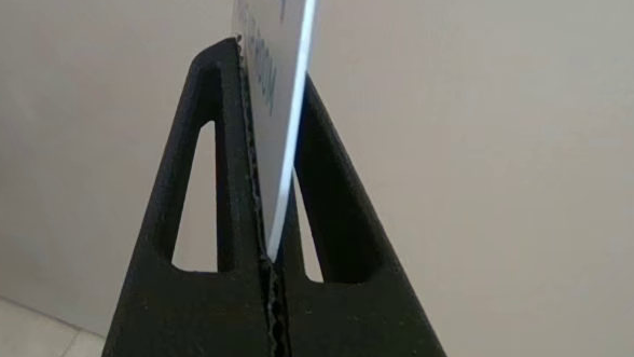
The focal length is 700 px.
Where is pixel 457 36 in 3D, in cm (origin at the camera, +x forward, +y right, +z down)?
(44.6, 8.4, -8.8)

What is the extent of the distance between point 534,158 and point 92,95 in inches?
13.69

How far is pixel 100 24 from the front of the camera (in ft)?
1.68

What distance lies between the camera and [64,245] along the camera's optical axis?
2.504 feet

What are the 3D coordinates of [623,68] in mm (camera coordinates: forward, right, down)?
(437, 173, -65)

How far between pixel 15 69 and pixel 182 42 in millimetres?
182

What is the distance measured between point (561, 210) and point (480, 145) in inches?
3.14

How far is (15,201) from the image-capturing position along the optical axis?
2.421ft

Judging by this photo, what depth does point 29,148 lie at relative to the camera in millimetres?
658

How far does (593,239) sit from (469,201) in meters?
0.09

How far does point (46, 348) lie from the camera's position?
876 millimetres

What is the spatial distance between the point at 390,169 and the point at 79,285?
0.45m

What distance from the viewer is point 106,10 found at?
1.636 feet

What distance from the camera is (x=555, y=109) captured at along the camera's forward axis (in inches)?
18.56

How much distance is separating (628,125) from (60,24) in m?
0.40

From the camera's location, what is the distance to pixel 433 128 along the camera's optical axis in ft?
1.67

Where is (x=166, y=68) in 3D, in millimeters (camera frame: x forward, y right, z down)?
(529, -118, -86)

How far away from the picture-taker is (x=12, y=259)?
82.5cm
